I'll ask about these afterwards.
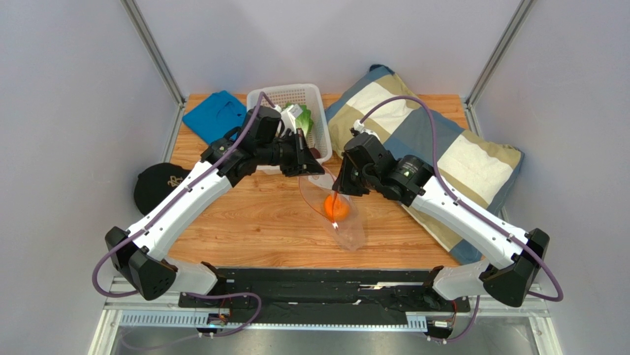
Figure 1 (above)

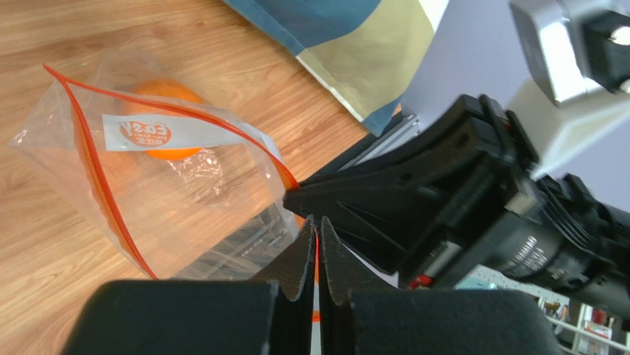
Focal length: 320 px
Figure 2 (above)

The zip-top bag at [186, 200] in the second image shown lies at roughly 0.40 m from the camera.
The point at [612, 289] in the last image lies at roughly 0.15 m from the camera.
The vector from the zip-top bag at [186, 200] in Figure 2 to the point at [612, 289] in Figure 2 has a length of 0.39 m.
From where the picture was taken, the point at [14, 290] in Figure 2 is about 0.29 m away.
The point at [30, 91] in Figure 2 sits 0.28 m from the camera.
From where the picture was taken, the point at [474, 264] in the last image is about 0.16 m away.
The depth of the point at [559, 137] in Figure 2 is 0.13 m.
